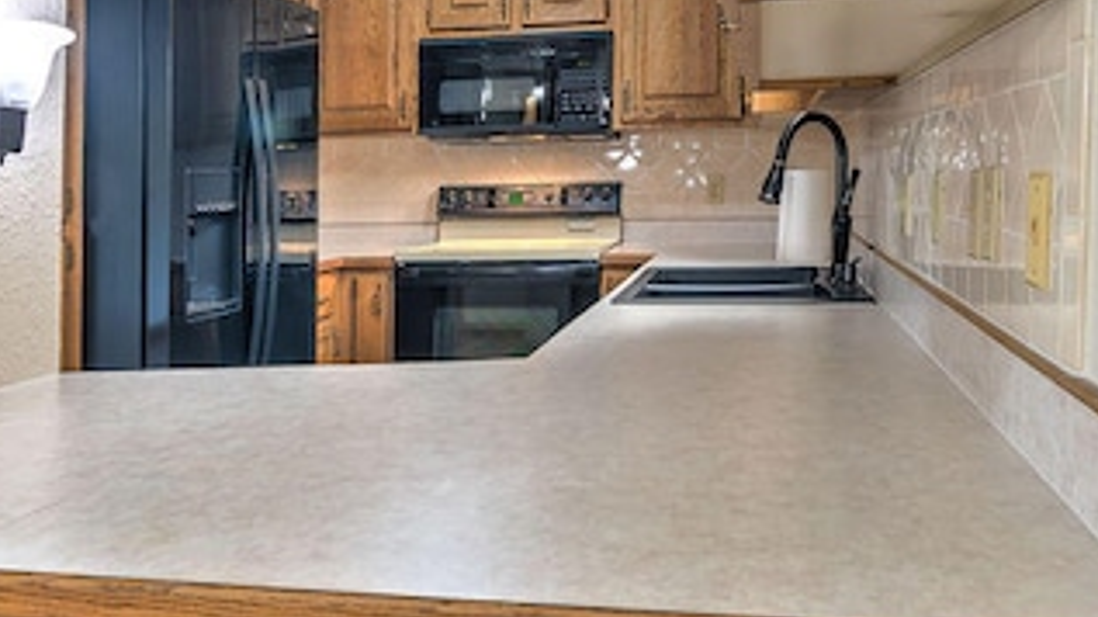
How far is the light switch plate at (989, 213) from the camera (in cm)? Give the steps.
Endpoints: (989, 165), (986, 262)
Actual size ≈ 12.4 cm
Size in the image = √((989 − 986)² + (262 − 165)²) = 97 px
Focal length ≈ 970 px
Depth = focal length × actual size ÷ size in the image = 970 × 12.4 ÷ 97 = 124.0 cm
